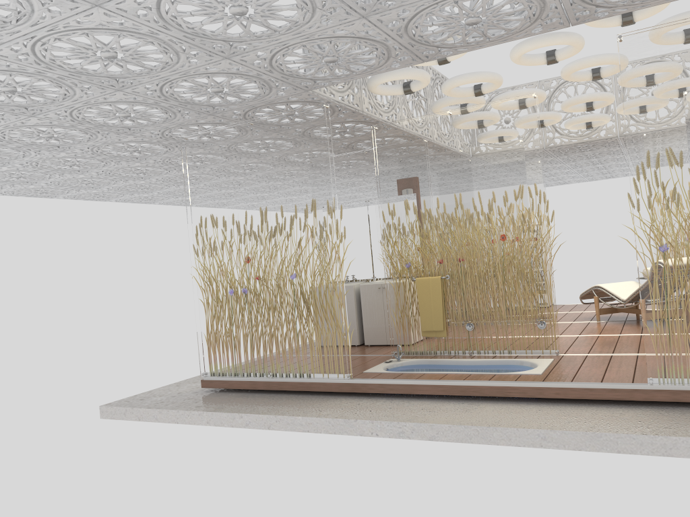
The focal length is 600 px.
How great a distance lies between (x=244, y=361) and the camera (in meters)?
6.14

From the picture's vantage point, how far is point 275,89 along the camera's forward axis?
568 cm

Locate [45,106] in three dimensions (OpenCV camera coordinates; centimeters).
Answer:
(-279, -142, 556)

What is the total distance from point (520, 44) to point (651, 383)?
3.39 m

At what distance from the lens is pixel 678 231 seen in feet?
14.1

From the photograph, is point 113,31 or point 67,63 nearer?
point 113,31

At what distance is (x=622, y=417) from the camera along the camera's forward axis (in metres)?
4.25

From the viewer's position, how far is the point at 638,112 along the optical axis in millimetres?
4373

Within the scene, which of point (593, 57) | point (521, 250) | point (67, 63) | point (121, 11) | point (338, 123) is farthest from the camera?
point (338, 123)

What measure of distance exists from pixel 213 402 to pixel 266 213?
6.37 feet

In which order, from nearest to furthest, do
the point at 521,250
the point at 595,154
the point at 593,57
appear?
the point at 521,250 < the point at 593,57 < the point at 595,154

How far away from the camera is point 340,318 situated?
559cm

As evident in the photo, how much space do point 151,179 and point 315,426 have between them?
6.66 m

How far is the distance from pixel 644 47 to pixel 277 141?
3.23m

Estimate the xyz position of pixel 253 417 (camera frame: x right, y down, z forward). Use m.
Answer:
(-0.81, 1.41, 5.27)

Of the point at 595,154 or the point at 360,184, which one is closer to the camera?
the point at 360,184

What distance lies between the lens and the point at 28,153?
744 cm

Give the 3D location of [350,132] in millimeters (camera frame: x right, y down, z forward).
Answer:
(67, -1658, 7882)

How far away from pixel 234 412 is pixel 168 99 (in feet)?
9.86

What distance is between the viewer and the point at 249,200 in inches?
237

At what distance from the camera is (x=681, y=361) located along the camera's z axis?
430cm

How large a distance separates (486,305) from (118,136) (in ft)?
15.1
